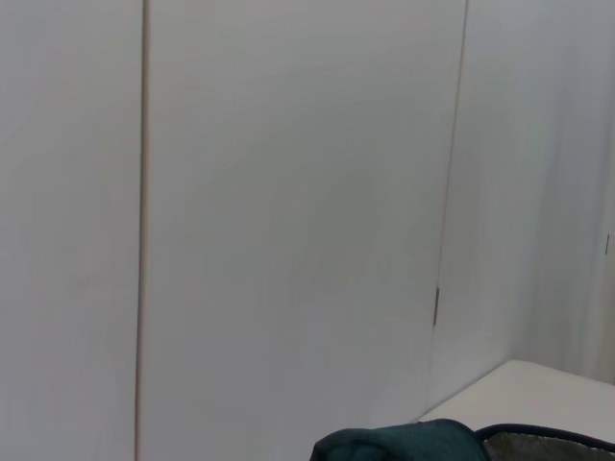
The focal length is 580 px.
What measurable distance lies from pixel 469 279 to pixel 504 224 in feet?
0.345

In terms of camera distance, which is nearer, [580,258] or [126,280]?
[126,280]

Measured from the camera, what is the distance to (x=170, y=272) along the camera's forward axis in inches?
13.48

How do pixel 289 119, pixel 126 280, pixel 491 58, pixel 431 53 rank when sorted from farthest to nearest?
pixel 491 58, pixel 431 53, pixel 289 119, pixel 126 280

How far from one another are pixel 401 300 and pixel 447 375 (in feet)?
0.558

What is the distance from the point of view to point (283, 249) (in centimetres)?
42.0

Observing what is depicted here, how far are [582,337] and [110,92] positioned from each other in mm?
1130

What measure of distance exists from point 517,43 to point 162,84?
0.513m

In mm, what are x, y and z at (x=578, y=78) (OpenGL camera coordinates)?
(416, 233, -885)

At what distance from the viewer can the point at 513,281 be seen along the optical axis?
807mm

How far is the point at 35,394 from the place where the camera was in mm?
286

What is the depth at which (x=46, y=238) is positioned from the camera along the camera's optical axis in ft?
0.911

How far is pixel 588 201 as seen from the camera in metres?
1.032

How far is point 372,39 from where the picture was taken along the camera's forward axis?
465mm

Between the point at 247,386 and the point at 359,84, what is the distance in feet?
0.805

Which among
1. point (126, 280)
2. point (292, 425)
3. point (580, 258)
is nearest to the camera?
point (126, 280)

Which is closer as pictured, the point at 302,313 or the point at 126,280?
the point at 126,280

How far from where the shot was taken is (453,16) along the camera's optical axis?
22.04 inches

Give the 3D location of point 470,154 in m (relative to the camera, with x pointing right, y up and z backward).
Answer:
(0.183, 0.086, -0.637)

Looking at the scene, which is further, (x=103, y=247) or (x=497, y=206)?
(x=497, y=206)

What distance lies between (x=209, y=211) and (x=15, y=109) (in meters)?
0.129

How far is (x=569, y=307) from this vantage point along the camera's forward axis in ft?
3.443

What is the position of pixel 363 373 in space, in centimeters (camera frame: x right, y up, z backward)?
(5.7, -12.8, -53.7)
